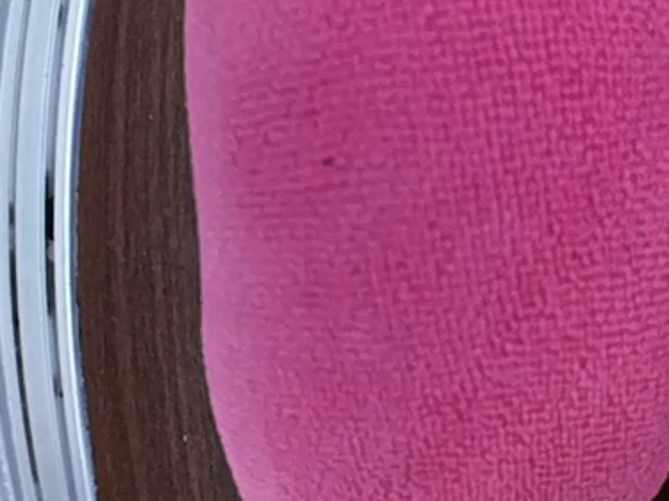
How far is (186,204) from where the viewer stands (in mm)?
152

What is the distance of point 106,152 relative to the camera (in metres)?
0.170

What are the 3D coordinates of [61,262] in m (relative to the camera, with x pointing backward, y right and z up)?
(-0.188, -0.091, -0.004)

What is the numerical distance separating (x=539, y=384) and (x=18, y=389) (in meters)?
0.220

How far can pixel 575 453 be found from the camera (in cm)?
5.7

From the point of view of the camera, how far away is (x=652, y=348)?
55 mm

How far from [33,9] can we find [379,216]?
198 millimetres

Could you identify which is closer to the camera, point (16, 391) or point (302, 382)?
point (302, 382)

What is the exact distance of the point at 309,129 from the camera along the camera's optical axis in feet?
0.187

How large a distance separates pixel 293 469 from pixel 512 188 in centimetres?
3.8

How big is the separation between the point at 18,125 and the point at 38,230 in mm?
40

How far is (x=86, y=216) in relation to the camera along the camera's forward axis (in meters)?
0.178

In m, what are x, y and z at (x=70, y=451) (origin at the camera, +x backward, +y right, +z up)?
(-0.200, -0.098, -0.072)

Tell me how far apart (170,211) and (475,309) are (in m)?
0.116

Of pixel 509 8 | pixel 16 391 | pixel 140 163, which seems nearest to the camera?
pixel 509 8

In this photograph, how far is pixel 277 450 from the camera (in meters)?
0.065

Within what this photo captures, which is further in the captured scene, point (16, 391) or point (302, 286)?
point (16, 391)

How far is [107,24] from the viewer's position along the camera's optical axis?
16.8cm

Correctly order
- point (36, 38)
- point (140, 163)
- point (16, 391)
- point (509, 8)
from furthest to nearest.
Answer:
1. point (16, 391)
2. point (36, 38)
3. point (140, 163)
4. point (509, 8)

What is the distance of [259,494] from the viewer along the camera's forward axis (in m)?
0.068

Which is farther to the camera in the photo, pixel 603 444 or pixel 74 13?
pixel 74 13

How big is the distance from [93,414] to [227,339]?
14.5 cm

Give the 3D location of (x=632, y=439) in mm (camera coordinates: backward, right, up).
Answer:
(-57, 32, -21)
